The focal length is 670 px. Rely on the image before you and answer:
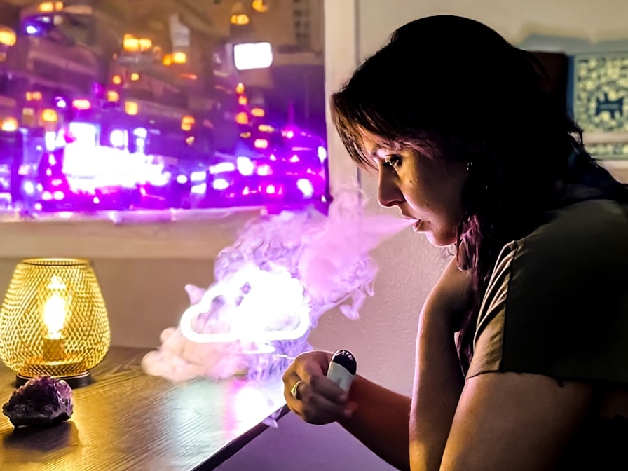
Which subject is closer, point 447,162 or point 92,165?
point 447,162

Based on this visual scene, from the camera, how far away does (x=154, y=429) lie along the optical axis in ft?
3.45

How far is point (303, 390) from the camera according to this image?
3.30ft

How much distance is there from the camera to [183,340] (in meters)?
1.43

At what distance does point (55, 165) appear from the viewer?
1.70 meters

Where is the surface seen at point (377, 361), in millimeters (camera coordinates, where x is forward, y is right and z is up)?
(1513, 143, -283)

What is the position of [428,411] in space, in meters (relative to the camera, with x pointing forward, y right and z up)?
(0.91, 0.16, -0.24)

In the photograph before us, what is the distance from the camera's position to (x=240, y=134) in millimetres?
1569

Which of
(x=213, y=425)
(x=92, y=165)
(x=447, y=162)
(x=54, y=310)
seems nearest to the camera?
(x=447, y=162)

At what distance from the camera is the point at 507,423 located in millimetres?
670

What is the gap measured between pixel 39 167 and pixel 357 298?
880 mm

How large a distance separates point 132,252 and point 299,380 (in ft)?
2.52

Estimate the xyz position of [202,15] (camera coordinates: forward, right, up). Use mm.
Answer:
(1603, -266, 525)

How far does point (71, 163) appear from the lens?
1.69m

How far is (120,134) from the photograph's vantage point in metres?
1.66

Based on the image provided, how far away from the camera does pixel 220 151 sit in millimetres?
1583

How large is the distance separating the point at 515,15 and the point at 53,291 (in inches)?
43.0

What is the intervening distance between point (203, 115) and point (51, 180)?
0.44 m

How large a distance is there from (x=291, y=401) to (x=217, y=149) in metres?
0.74

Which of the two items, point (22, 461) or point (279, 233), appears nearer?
point (22, 461)

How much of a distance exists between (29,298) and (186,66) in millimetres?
659

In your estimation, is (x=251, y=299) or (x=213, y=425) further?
(x=251, y=299)

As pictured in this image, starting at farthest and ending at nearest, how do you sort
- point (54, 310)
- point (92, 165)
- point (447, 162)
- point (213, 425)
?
point (92, 165) → point (54, 310) → point (213, 425) → point (447, 162)
